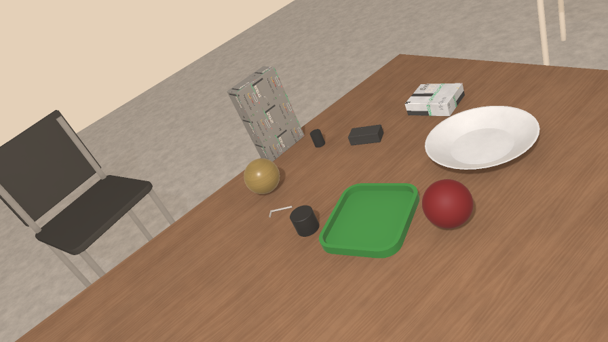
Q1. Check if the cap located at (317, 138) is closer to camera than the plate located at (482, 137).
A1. no

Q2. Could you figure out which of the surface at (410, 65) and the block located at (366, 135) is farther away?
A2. surface at (410, 65)

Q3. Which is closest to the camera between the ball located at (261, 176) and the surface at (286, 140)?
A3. ball located at (261, 176)

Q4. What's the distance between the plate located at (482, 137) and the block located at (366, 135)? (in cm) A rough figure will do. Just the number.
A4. 21

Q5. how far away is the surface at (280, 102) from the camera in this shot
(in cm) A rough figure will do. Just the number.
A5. 95

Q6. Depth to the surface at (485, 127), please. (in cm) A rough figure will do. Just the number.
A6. 79

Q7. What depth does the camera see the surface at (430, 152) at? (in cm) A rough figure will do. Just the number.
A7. 76

